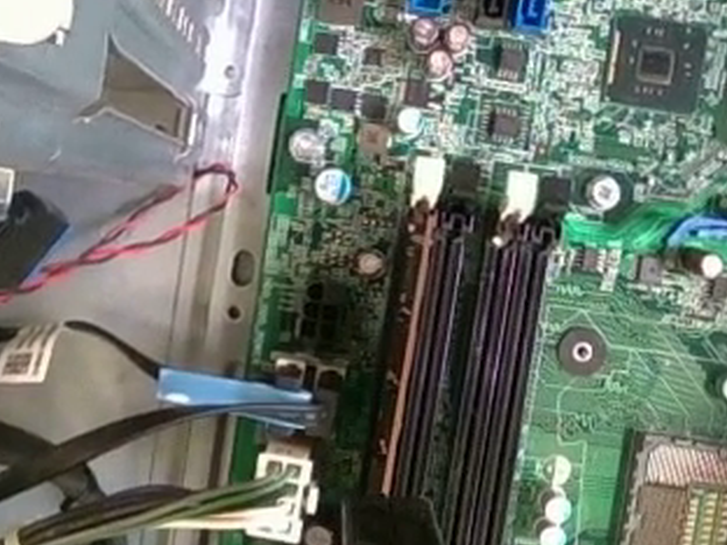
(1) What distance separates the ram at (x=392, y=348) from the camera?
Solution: about 21.9 centimetres
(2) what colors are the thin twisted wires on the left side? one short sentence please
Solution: they're red and black.
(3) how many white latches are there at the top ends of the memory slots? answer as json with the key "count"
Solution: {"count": 2}
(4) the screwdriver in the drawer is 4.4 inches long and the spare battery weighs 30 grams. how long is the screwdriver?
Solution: 4.4 inches
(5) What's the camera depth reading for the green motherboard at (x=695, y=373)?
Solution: about 23.0 centimetres
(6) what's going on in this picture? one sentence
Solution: it's a view from above of a green motherboard inside a metal computer case, with long memory slots and some cables plugged in.
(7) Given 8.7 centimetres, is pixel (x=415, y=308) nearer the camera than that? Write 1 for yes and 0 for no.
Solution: 0
